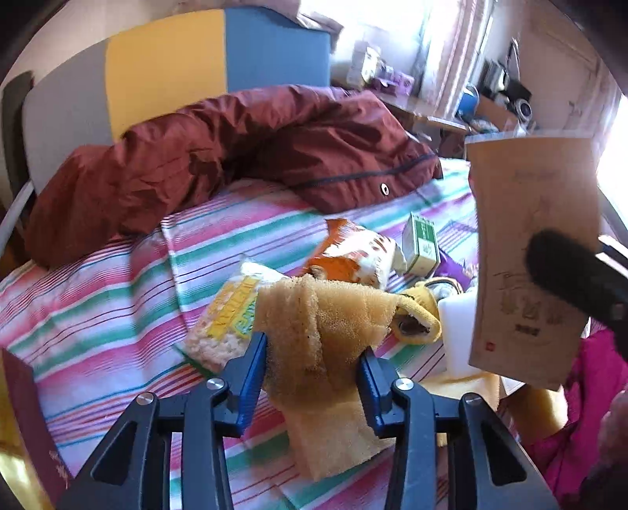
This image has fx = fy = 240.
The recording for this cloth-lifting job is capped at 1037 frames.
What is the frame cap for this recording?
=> 1037 frames
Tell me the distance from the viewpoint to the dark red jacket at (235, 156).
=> around 263 millimetres
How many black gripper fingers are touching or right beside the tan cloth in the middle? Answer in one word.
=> Two
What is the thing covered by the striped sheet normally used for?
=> Sleeping or resting on
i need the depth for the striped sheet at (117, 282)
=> around 189 millimetres
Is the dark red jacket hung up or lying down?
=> It is lying down, bunched up across the bed.
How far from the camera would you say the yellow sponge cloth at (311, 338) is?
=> around 91 millimetres
